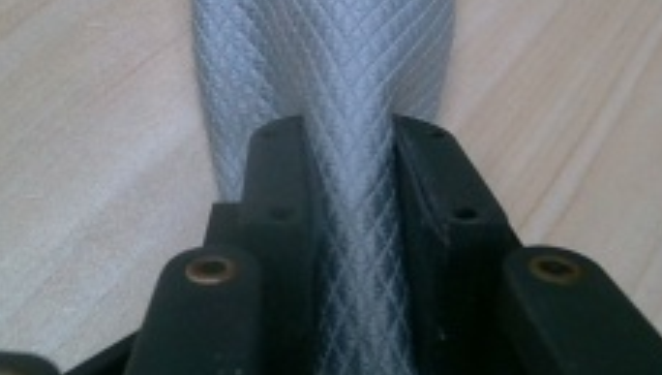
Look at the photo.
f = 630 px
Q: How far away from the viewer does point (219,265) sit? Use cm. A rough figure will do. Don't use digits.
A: Seven centimetres
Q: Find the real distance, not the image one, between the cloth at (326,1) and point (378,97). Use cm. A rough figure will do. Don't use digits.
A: Two centimetres
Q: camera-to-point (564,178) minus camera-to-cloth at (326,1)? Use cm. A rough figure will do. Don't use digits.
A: Four centimetres
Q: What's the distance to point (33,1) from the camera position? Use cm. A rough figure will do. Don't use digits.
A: Thirteen centimetres
